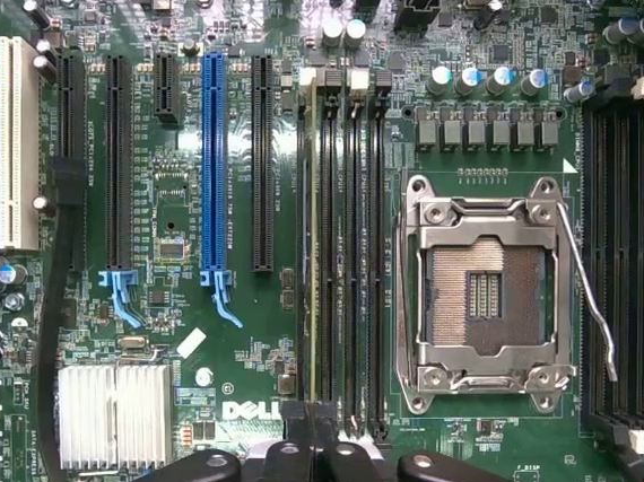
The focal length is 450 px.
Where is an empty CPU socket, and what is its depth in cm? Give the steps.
Position in the image: (484, 297)
Edge pixels: (485, 198), (485, 393)
Size in pixels = 393 - 198 = 195 px
Actual size ≈ 8.4 cm
Distance = focal length * actual size / size in pixels = 450 * 8.4 / 195 = 19.4 cm
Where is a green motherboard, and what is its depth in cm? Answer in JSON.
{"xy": [247, 410], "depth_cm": 19.3}
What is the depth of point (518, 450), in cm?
19.4
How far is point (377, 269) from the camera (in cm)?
19.2
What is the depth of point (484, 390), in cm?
18.9
